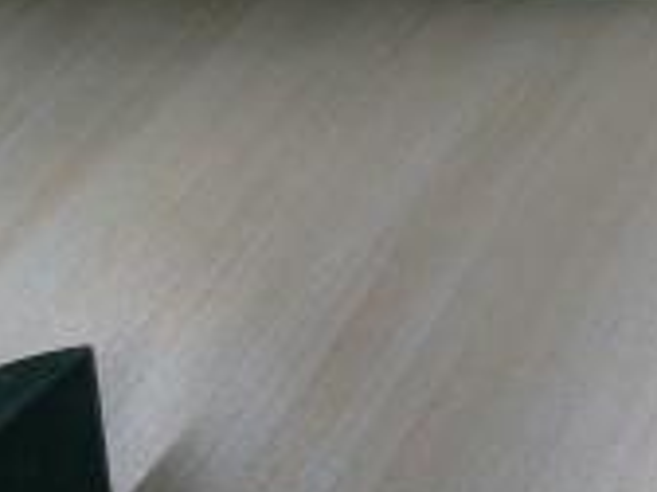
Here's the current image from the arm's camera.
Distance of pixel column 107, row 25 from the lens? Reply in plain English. Looks like 14.2 cm.
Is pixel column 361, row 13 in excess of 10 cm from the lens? yep
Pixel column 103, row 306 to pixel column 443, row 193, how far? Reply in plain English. Roughly 4.8 cm in a straight line.
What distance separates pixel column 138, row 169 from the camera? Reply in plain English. It's about 12.6 cm away.
